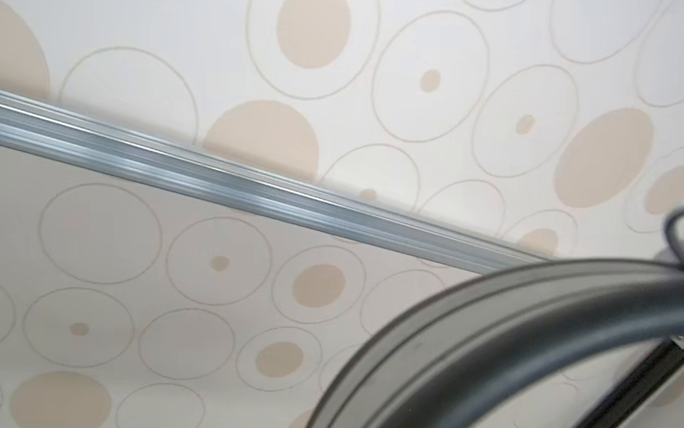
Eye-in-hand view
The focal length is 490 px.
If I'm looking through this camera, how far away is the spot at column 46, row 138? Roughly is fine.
I'd estimate 337 mm.
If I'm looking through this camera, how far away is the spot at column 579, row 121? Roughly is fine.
I'd estimate 502 mm.
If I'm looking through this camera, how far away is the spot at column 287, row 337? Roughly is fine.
I'd estimate 551 mm.
